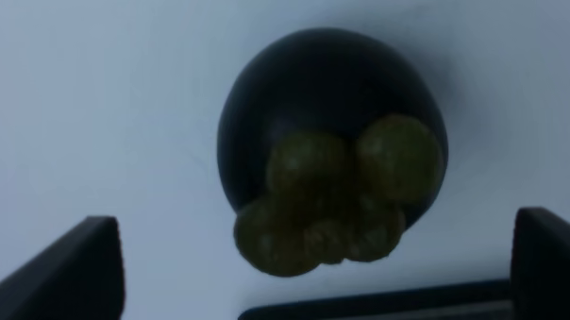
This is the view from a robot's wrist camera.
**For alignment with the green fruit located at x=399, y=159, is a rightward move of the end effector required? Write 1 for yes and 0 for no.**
1

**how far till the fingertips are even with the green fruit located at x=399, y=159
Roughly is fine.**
1 cm in the pointing direction.

